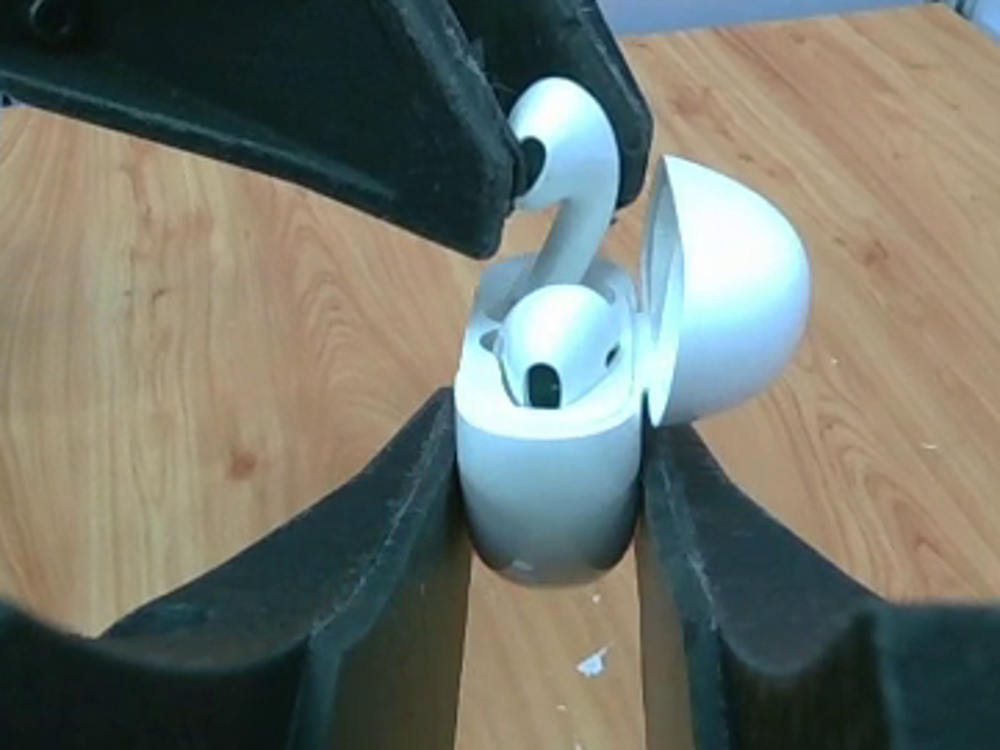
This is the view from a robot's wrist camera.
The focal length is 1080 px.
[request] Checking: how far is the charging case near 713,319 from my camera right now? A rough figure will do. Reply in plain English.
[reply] Somewhere near 11 cm.
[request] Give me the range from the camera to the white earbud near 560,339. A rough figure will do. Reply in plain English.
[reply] The depth is 12 cm.
